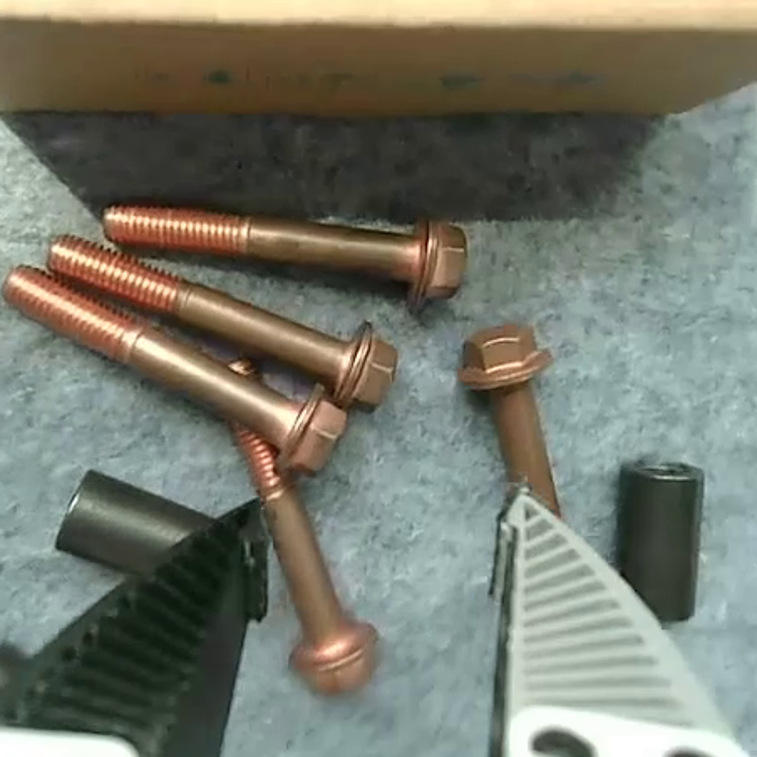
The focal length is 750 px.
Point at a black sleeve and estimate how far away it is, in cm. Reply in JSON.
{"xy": [121, 521], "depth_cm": 15.3}
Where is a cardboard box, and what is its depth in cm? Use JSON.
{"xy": [364, 51], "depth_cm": 12.5}
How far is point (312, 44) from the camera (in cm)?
12.1
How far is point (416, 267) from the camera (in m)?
0.157
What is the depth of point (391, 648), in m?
0.179
